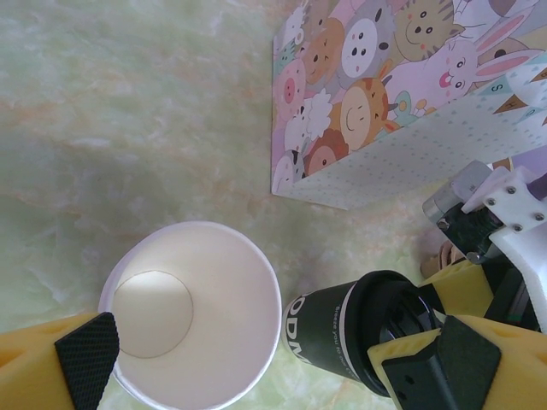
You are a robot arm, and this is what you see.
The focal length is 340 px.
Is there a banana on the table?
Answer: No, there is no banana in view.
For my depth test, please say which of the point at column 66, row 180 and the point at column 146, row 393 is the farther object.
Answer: the point at column 66, row 180
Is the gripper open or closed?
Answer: It is open.
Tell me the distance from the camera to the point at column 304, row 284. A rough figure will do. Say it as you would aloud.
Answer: three hundred forty-nine millimetres
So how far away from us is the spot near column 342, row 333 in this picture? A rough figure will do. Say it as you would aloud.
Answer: two hundred forty millimetres
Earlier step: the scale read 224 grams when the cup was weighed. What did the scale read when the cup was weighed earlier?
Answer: The scale read 224 grams.
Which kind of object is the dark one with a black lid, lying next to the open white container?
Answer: Cup
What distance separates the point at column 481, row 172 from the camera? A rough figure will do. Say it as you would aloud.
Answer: one hundred sixty-seven millimetres
